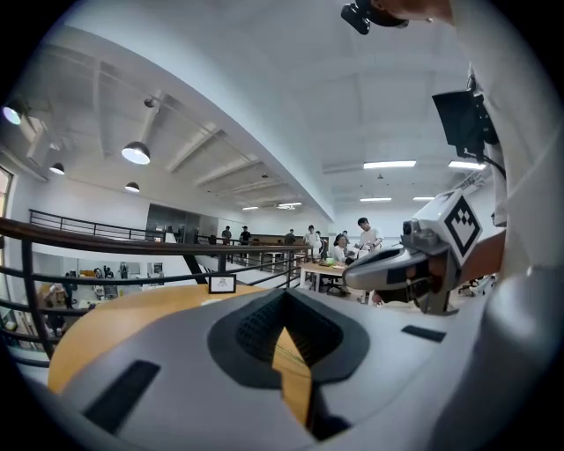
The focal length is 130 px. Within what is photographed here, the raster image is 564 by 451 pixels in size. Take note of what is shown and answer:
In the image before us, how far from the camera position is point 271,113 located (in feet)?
4.431

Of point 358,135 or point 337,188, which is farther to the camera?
point 337,188

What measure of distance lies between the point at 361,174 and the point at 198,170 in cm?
507.9

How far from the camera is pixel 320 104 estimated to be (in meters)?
1.647

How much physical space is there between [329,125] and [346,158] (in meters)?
1.096

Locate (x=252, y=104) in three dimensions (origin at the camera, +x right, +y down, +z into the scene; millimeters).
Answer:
(-299, -1229, 1056)

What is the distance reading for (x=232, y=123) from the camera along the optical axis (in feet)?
2.967

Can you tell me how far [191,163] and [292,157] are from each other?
140.66 inches

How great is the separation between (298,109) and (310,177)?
1228 mm

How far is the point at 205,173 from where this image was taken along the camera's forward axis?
4053mm

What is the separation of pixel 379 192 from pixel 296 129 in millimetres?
3997

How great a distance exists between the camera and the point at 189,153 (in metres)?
2.917

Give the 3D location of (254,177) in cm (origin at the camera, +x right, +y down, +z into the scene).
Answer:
(-90.1, -156.6, 412.2)

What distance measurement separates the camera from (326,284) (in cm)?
241.7

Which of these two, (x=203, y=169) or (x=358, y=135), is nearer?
(x=358, y=135)

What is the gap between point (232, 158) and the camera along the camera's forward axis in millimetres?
3386

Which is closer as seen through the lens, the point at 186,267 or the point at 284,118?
the point at 284,118

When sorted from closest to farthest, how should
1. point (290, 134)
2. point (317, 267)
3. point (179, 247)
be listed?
point (179, 247) → point (317, 267) → point (290, 134)

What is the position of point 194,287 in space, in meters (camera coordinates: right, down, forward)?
(-0.442, 0.311, 0.567)

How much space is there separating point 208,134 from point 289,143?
6.783 feet

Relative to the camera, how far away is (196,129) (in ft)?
7.396

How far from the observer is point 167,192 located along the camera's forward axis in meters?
3.761

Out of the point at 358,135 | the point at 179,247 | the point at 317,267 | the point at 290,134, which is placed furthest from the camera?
the point at 358,135
